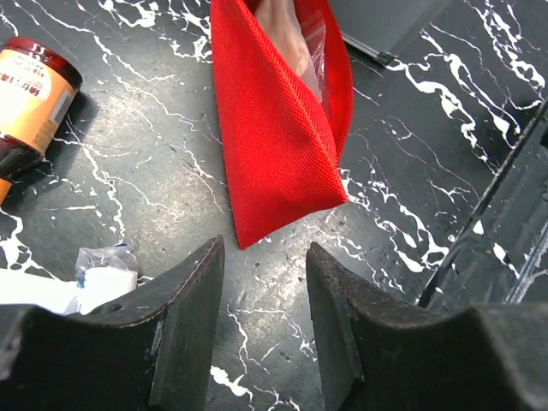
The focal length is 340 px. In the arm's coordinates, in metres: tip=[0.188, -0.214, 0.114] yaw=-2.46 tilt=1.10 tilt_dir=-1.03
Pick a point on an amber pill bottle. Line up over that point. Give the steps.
Amber pill bottle: at (40, 83)
Going straight down, the gripper lands at: (230, 262)
Gap right in the image ~ -0.123 m
Gap up in the image ~ 0.101 m
Image right, in the arm's axes = (cos(yaw), sin(yaw)) = (cos(-2.46), sin(-2.46)) = (-0.777, -0.630)
Image up, in the arm's axes = (-sin(yaw), cos(yaw)) = (0.630, -0.777)
Move = gap right * image right + gap up * image up = -0.123 * (-0.777, -0.630) + 0.101 * (0.630, -0.777) = (0.159, -0.001) m
Target = tip + move = (0.188, -0.214) + (0.159, -0.001) = (0.347, -0.215) m
Length of the move = sqrt(0.159**2 + (-0.001)**2) = 0.159 m
Lined up before moving (within 0.02 m)? 0.159 >= 0.02, so no
